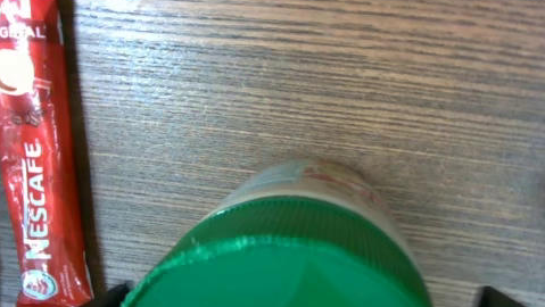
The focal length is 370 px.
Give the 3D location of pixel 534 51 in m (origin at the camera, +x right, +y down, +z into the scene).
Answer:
(0.091, -0.036, 0.121)

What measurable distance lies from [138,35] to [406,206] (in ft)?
0.40

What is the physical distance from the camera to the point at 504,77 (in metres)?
0.12

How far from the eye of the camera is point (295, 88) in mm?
138

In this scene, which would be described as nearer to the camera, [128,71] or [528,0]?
[528,0]

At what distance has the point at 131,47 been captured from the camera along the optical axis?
0.15 meters

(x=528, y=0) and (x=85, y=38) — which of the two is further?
(x=85, y=38)

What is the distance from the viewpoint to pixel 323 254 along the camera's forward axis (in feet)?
0.19

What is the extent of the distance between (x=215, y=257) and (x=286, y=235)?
0.01 meters

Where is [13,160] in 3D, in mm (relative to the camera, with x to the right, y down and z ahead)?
(-99, 3, 150)

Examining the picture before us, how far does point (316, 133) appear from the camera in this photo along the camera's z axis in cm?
13.8

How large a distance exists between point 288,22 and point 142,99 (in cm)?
6.3

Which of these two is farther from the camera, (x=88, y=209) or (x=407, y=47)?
(x=88, y=209)

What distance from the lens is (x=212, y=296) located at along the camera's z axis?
63 millimetres

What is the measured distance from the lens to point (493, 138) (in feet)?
0.42

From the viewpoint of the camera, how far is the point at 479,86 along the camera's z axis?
0.413ft

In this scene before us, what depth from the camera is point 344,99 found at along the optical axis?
0.443 feet

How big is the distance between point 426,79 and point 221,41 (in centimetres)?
7.6

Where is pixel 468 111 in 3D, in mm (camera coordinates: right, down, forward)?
(71, -15, 128)

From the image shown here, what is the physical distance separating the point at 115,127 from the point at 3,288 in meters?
0.09

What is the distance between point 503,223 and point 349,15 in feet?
0.32
